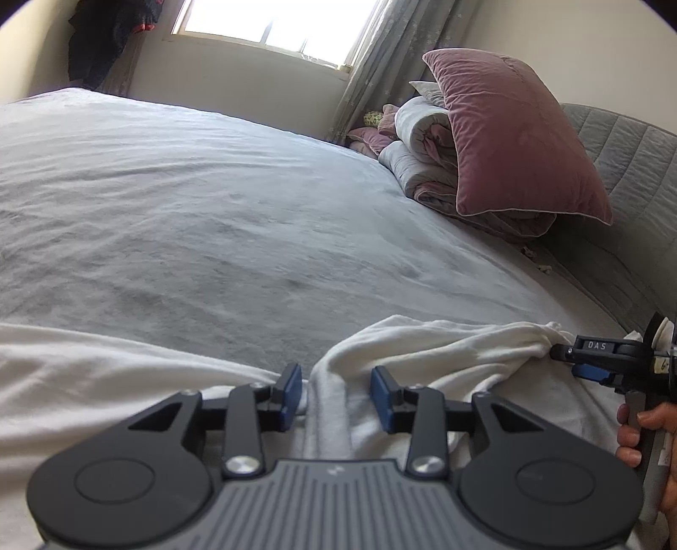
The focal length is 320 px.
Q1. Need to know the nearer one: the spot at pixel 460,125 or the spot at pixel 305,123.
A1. I'd say the spot at pixel 460,125.

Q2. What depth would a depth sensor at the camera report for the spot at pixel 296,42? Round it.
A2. Roughly 67 inches from the viewpoint.

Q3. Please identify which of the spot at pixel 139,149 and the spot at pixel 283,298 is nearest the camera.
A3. The spot at pixel 283,298 is closer to the camera.

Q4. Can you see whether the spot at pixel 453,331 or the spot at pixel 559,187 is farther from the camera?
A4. The spot at pixel 559,187, by depth.

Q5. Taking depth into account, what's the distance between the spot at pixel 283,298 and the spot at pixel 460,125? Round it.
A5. About 26 inches.

